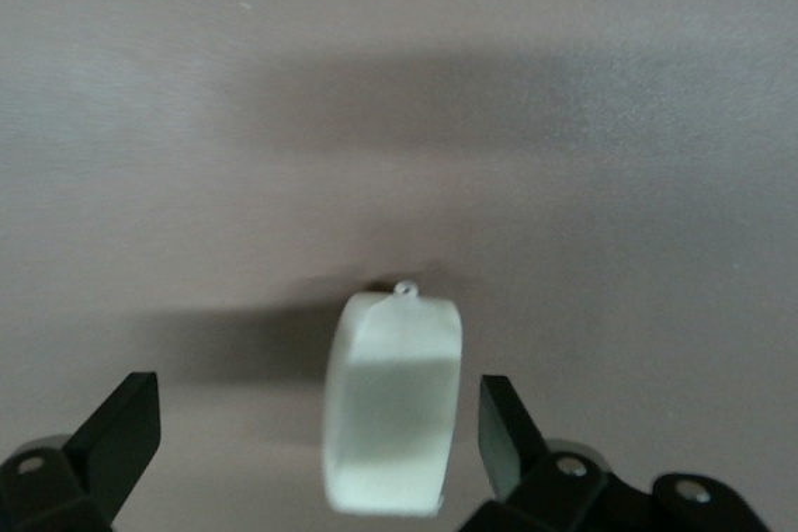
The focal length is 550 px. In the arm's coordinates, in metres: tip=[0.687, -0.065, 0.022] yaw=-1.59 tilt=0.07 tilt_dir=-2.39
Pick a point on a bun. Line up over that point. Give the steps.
Bun: at (396, 407)
Spot straight below the gripper: (319, 394)
Offset right in the image ≈ 0.024 m
Offset up in the image ≈ 0.000 m
Image right, in the arm's axes = (cos(yaw), sin(yaw)) = (cos(-1.59), sin(-1.59)) = (-0.019, -1.000)
Image up, in the arm's axes = (-sin(yaw), cos(yaw)) = (1.000, -0.019)
Move = offset right * image right + offset up * image up = 0.024 * (-0.019, -1.000) + 0.000 * (1.000, -0.019) = (0.000, -0.024) m
Goal = tip + move = (0.687, -0.065) + (0.000, -0.024) = (0.687, -0.089) m
Distance to move = sqrt(0.000^2 + (-0.024)^2) = 0.024 m
Lined up already (within 0.02 m)? 0.024 >= 0.02, so no
